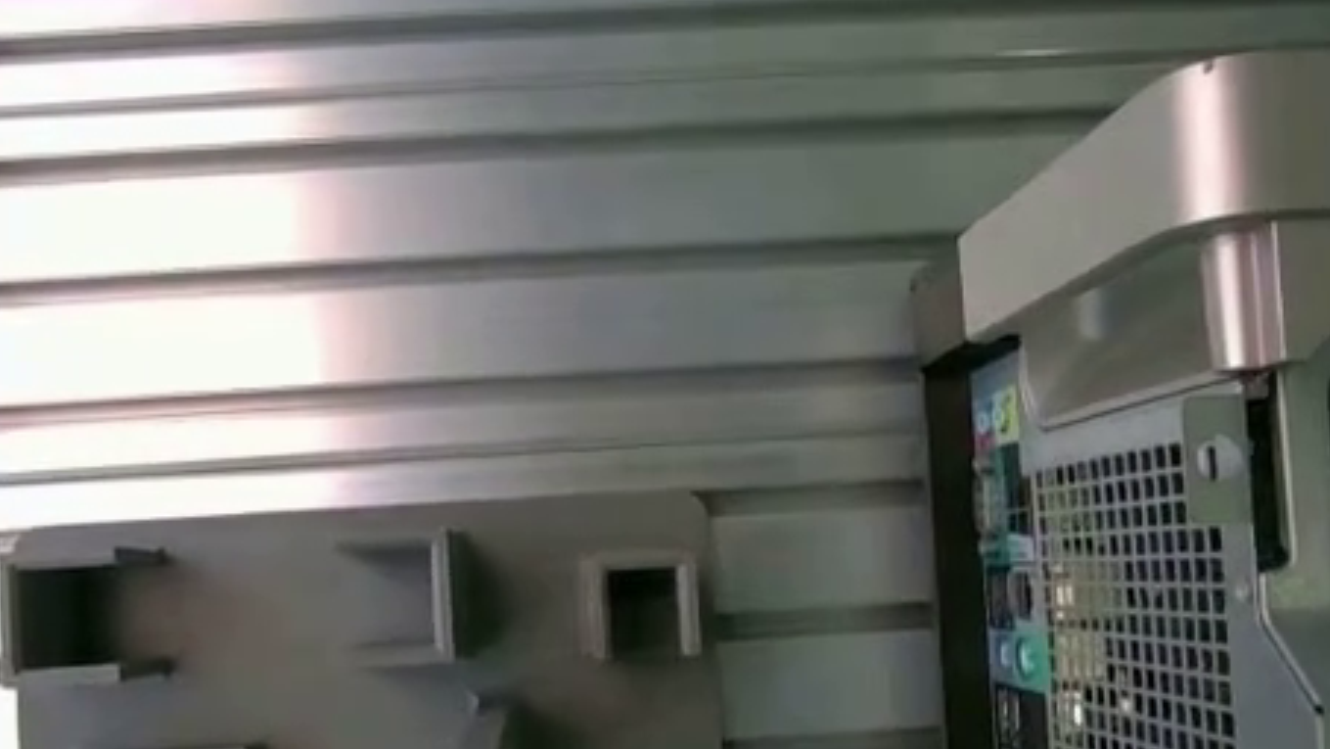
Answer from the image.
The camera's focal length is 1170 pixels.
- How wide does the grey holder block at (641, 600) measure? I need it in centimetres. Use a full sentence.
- To grasp the grey holder block at (641, 600), the gripper must open about 3.3 cm.
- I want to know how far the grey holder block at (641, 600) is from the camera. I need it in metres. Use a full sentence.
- The camera sees the grey holder block at (641, 600) at a depth of 0.352 m.
